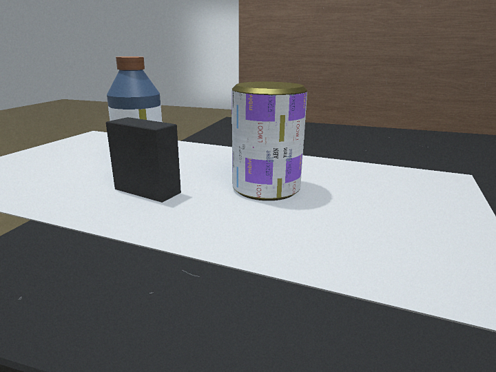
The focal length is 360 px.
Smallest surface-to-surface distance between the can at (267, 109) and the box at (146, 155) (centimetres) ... 5.5 centimeters
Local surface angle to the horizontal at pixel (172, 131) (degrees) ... 90 degrees
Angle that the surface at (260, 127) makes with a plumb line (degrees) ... 0 degrees
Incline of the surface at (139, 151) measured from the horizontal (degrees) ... 90 degrees
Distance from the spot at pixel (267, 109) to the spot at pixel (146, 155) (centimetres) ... 12.3 centimeters
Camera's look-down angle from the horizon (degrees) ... 22 degrees
